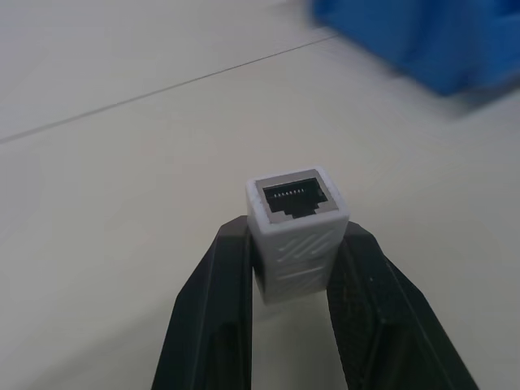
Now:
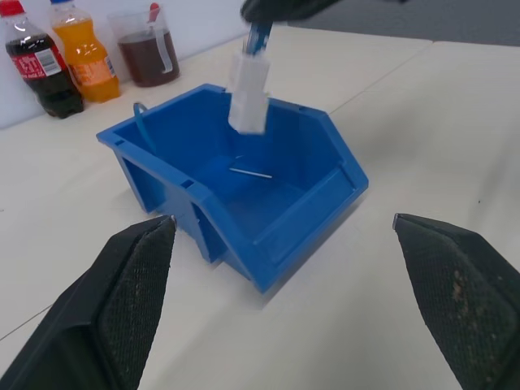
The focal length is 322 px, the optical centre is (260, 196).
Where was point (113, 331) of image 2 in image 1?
on the gripper
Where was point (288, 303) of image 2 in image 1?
[463, 135]
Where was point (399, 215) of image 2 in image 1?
on the gripper
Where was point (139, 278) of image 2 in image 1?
on the gripper
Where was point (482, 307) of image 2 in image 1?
on the gripper
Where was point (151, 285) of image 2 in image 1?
on the gripper
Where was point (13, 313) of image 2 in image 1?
[145, 83]
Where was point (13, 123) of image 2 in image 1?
out of view
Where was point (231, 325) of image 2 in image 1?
[390, 139]
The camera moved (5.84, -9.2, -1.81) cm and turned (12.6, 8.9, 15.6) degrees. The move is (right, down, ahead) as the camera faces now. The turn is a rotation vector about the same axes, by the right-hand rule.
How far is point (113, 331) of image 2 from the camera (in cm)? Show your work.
Match in image 1: it moves with the camera, so can't triangulate
Depth ≈ 6.2 cm
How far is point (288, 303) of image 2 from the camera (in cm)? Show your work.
Match in image 1: (463, 135)
Lens distortion: small
With the camera's turn undone = (463, 135) rotated by (-12.6, -8.9, -15.6) degrees = (383, 167)
Shift in y = 167 - 303 = -136 px
Pixels from centre = 167 - 196 = -29 px
Depth = (focal length * move down - pixels from centre * move ahead) / shift = (322 * (-9.2) - (-29) * (-1.81)) / (-136) = (-2962.4 - 52.49) / (-136) = -3014.89 / (-136) = 22.2 cm
